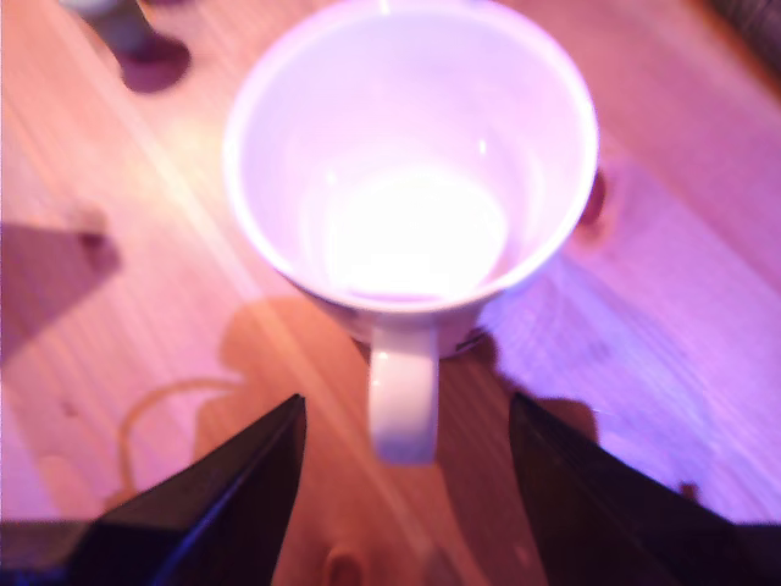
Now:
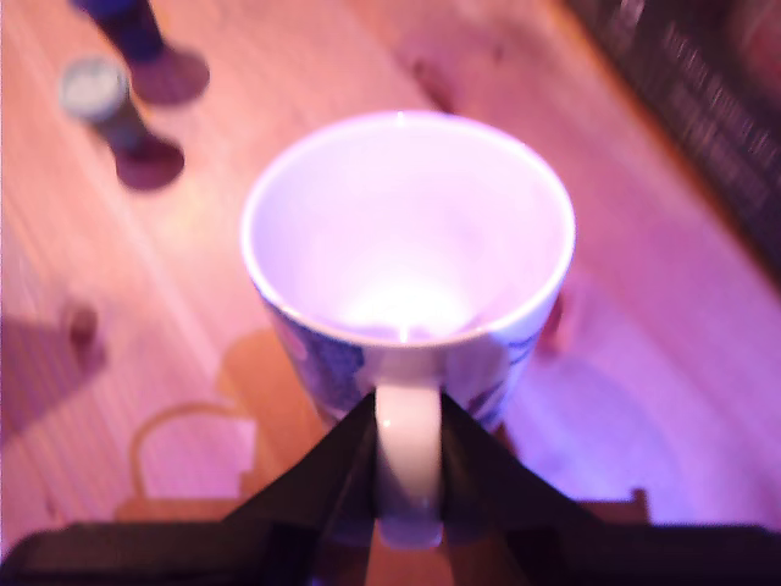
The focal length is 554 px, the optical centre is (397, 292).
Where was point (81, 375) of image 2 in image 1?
[94, 277]
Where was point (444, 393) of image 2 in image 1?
moved
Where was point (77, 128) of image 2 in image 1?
[78, 33]
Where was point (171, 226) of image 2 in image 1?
[180, 125]
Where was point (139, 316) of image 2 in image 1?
[151, 217]
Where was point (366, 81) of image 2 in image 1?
out of view
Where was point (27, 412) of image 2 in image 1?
[39, 316]
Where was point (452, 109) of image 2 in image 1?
out of view
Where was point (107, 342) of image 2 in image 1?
[119, 243]
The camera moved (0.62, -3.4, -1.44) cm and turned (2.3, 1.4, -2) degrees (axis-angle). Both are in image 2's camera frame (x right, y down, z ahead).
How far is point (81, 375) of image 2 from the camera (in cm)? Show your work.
Same point in image 1: (94, 277)
Lens distortion: small
With the camera's turn undone = (94, 277) rotated by (-2.3, -1.4, 2) degrees = (77, 288)
Parallax in y = 288 - 375 = -87 px
Pixels from centre = 288 - 292 = -4 px
Depth = (focal length * move down - pixels from centre * move ahead) / parallax = (554 * (-3.4) - (-4) * (-1.44)) / (-87) = (-1883.6 - 5.76) / (-87) = -1889.36 / (-87) = 21.7 cm
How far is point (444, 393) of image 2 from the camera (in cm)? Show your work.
Same point in image 1: it moved, so can't triangulate
Depth by eye ≈ 12.5 cm
